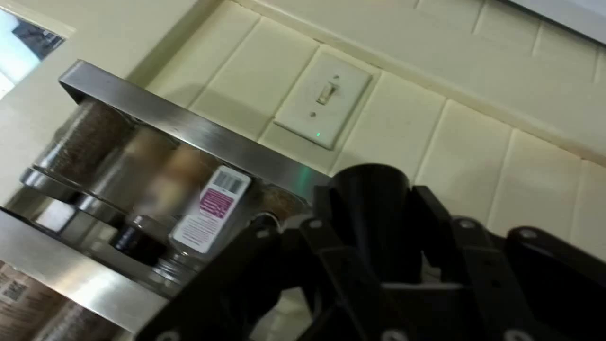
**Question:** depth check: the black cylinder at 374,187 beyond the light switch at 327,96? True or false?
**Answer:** False.

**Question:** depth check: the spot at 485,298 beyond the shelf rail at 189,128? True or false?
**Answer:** False.

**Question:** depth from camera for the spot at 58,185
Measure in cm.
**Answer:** Around 27.1 cm.

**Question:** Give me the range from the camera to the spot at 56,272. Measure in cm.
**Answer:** Around 21.2 cm.

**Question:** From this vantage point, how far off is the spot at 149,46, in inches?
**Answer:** Around 14.5 in.

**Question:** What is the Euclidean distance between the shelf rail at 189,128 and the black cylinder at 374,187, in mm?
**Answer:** Around 166 mm.

